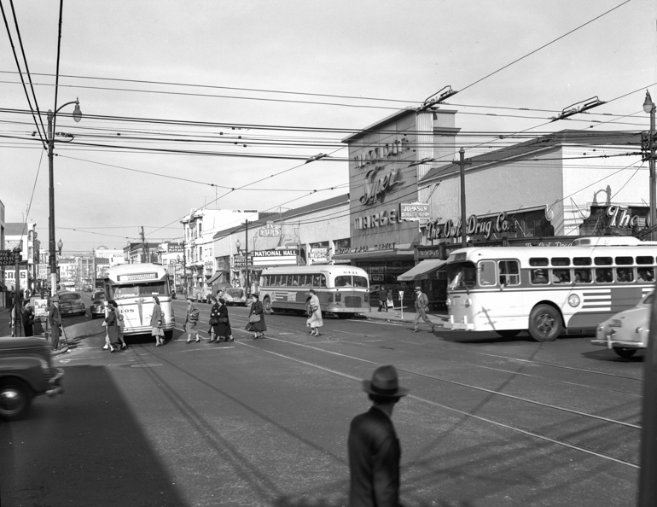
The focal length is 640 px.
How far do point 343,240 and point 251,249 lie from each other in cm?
2425

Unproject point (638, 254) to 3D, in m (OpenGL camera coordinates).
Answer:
(10.48, -0.04, -21.67)

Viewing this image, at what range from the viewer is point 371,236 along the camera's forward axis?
45531 mm

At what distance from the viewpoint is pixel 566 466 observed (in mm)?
6988

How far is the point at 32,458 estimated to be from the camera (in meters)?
7.61

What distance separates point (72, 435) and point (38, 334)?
2001 cm

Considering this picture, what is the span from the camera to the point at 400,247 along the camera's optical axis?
39.7 metres

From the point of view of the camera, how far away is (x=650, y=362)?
2.47 m

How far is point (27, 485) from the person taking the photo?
6602mm

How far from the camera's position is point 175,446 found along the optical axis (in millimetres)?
8047

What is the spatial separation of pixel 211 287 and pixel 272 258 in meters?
15.2

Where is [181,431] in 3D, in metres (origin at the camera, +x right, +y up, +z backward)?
(-2.04, -2.46, -8.87)

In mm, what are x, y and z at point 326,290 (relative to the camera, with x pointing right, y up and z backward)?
(-118, -2050, -35406)

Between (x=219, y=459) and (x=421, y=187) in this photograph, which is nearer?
(x=219, y=459)

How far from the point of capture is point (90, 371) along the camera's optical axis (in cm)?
1605

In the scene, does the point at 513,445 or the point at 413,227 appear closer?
the point at 513,445

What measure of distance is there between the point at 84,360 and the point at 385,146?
91.6 feet

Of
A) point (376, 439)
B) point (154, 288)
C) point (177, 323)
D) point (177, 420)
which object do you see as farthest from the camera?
point (177, 323)

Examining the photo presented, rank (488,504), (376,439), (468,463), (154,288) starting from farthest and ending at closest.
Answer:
(154,288) > (468,463) > (488,504) > (376,439)

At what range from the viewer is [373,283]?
46375 mm

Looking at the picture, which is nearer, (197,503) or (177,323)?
(197,503)

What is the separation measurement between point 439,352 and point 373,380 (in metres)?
15.0

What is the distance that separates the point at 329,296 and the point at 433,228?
710 centimetres
